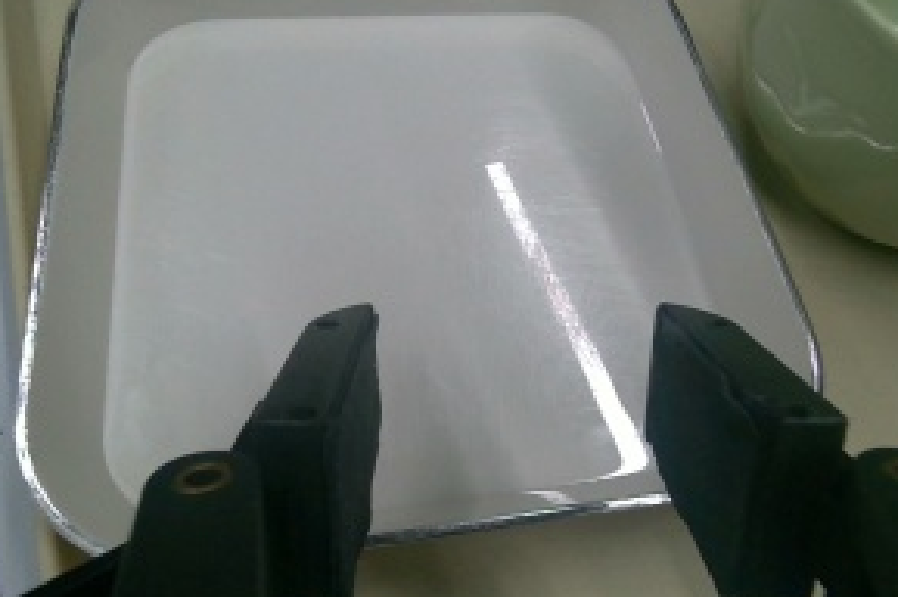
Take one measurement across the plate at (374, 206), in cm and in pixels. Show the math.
Real span ≈ 16.9 cm
Opposite edges: (38, 247), (764, 223)
Apparent span = √((764 − 38)² + (247 − 223)²) = 726 px
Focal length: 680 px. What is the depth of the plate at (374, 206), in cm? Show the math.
Distance from the camera = focal length × real span / apparent span = 680 × 16.9 / 726 = 15.8 cm
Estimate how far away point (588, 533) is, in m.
0.137
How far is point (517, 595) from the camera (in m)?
0.131
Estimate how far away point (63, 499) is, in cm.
12.3
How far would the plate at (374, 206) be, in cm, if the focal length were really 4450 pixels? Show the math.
Distance from the camera = focal length × real span / apparent span = 4450 × 16.9 / 726 = 103.6 cm
